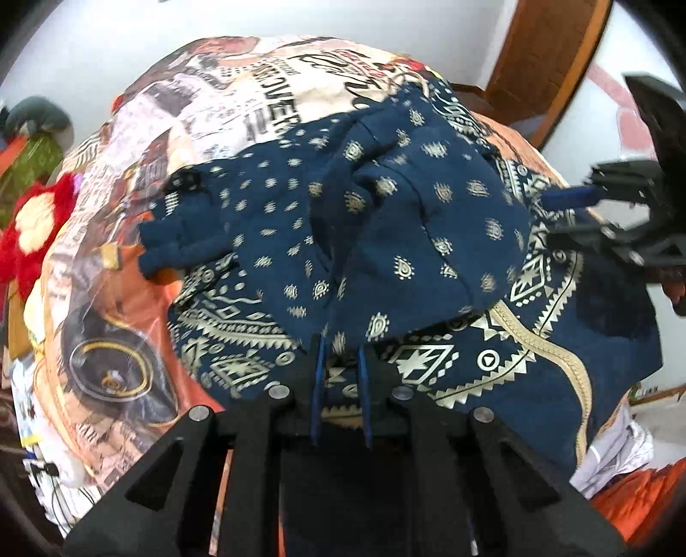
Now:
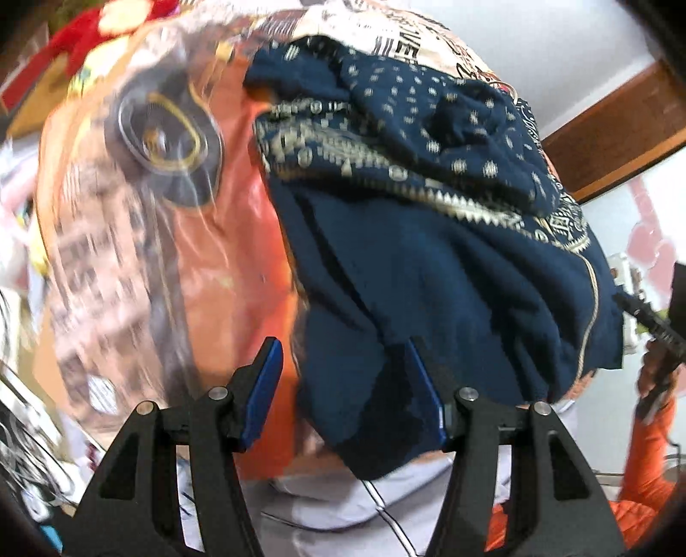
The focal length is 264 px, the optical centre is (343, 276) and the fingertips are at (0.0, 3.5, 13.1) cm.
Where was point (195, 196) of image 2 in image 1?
[164, 410]
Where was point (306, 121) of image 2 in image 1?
[207, 296]
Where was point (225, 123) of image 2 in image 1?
[151, 328]
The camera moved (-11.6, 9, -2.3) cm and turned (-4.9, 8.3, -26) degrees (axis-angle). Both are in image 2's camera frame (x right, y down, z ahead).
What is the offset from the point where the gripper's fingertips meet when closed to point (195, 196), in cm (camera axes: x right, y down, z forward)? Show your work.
Match in image 1: (164, 410)
Lens distortion: too large to triangulate
Depth by eye ≈ 19.3 cm
Right of the camera ≈ -12.8 cm
Down from the camera ≈ -6.8 cm
From the fingertips = (right, down, depth) - fingertips = (-12.8, -6.8, 19.3) - (0.0, 3.5, 13.1) = (-12.8, -10.3, 6.2) cm
Between the fingers? no
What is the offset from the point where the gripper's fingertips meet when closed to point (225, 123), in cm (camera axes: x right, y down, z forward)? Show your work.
Match in image 1: (151, 328)
Lens distortion: too large to triangulate
Depth by eye ≈ 21.3 cm
Right of the camera ≈ -11.9 cm
Down from the camera ≈ -15.3 cm
From the fingertips = (right, down, depth) - fingertips = (-11.9, -15.3, 21.3) - (0.0, 3.5, 13.1) = (-11.9, -18.8, 8.2) cm
Between the fingers? no
